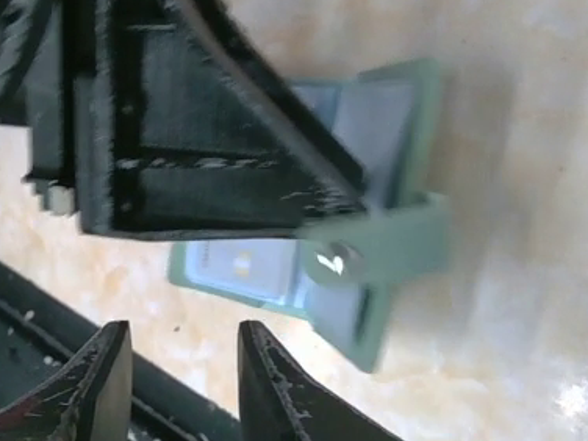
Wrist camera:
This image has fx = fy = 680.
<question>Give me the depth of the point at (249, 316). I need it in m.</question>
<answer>0.317 meters</answer>
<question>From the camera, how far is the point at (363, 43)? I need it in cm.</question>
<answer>28.6 centimeters</answer>
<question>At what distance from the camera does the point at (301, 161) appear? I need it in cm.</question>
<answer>20.2 centimeters</answer>
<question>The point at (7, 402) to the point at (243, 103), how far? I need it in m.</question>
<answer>0.327 meters</answer>
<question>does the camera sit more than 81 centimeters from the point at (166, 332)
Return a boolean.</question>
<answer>False</answer>
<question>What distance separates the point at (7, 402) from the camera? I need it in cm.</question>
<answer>42.5 centimeters</answer>
